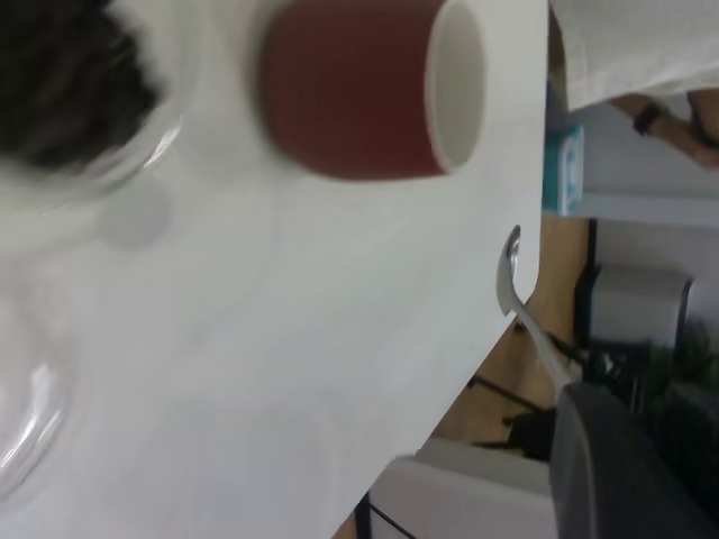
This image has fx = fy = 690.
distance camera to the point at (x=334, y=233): 1.3 feet
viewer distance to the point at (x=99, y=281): 0.8 feet
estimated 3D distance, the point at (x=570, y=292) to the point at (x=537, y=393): 2.7 feet
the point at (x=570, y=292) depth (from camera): 15.5 feet
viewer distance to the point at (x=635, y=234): 15.8 feet
